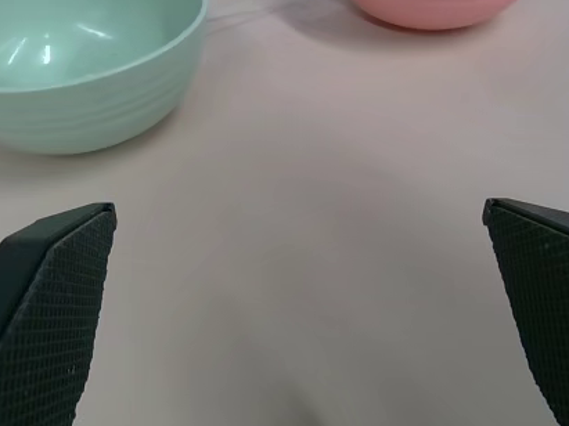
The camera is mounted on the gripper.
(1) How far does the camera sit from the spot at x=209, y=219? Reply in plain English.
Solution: The spot at x=209, y=219 appears at a camera distance of 21.8 centimeters.
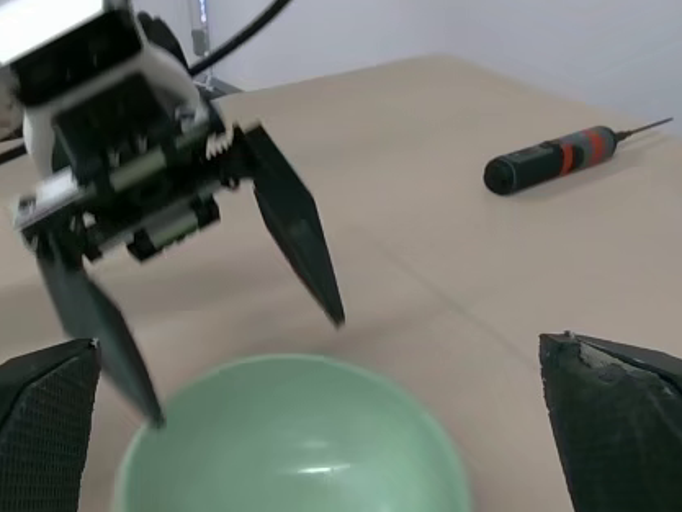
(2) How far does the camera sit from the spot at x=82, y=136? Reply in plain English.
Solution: The spot at x=82, y=136 appears at a camera distance of 19.4 centimeters.
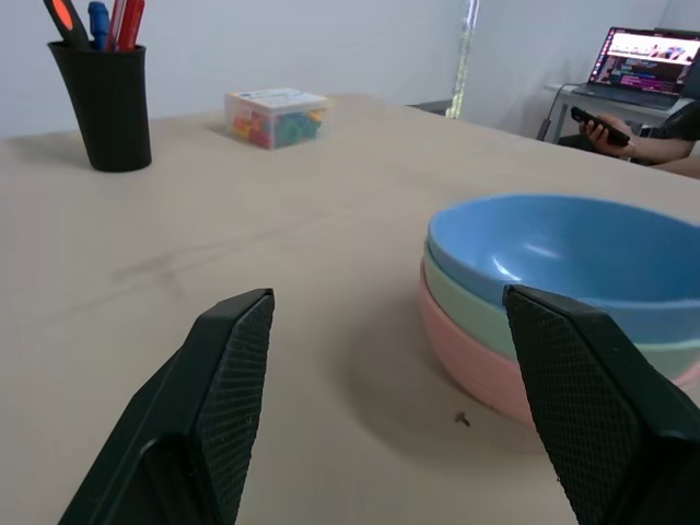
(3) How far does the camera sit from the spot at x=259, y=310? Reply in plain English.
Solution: The spot at x=259, y=310 appears at a camera distance of 9.3 centimeters.
